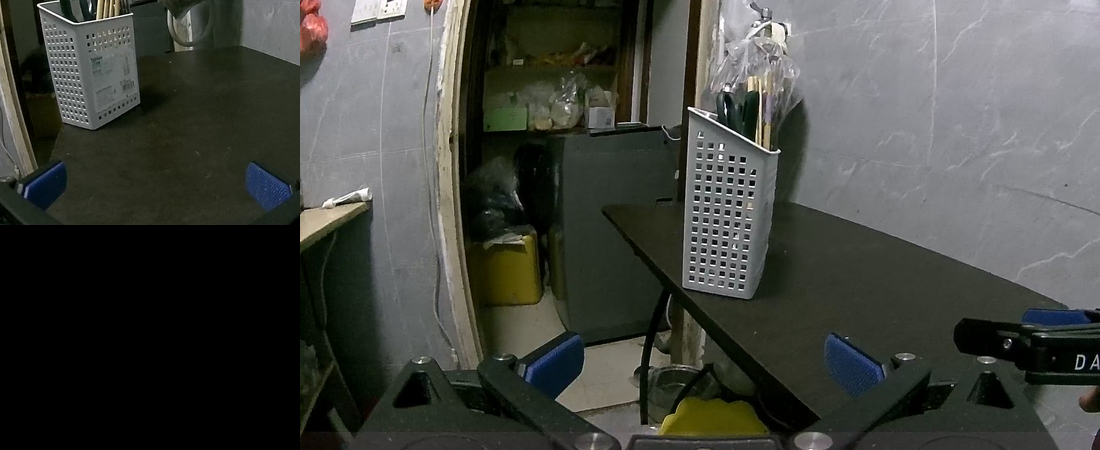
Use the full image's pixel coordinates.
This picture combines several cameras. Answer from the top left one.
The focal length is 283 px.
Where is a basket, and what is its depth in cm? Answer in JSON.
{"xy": [92, 74], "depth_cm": 34.5}
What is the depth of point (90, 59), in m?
0.340
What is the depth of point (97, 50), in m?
0.345
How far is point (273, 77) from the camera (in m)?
0.501
